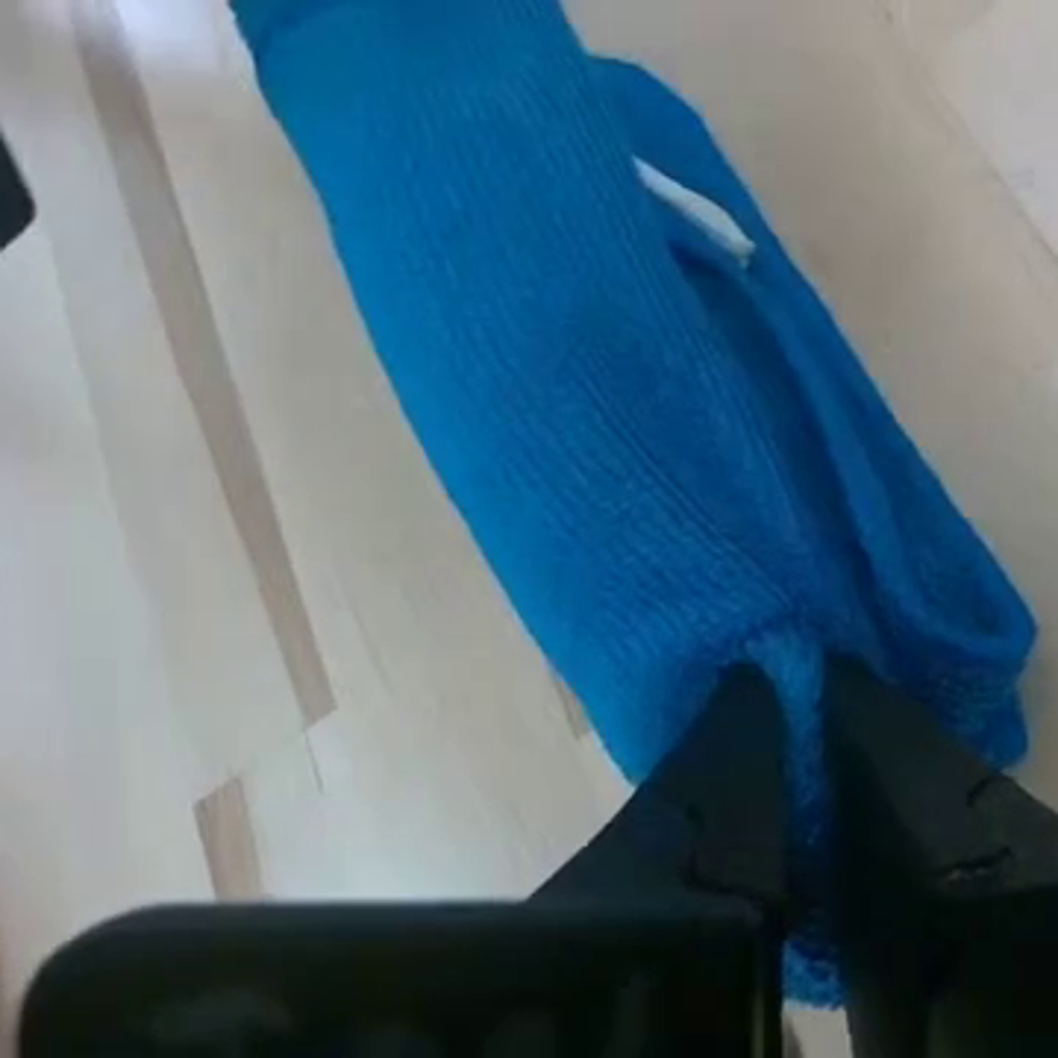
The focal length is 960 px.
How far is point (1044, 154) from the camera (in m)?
0.111
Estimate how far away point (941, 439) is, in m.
0.112
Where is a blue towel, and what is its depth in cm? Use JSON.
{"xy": [712, 515], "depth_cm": 10.5}
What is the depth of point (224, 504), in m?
0.172
